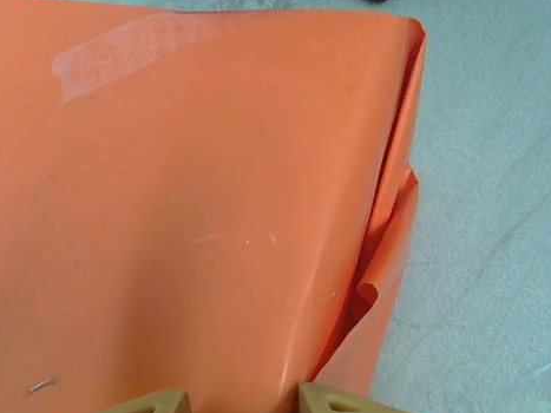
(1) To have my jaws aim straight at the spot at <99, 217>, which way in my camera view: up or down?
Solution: It's up.
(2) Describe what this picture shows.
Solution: A smooth orange sheet-like covering with folded edges and a strip of clear tape lies on a pale grey surface, with the tips of a gripper at the bottom edge.
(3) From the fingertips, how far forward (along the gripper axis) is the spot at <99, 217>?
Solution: Still 2.8 centimeters.
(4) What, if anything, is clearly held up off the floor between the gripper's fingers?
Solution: Nothing is clearly held up between the gripper's fingers.
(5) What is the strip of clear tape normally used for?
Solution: Sticking or sealing things
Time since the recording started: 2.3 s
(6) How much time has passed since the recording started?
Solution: 2.3 seconds have passed since the recording started.
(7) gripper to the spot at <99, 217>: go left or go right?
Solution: Left, no doubt.
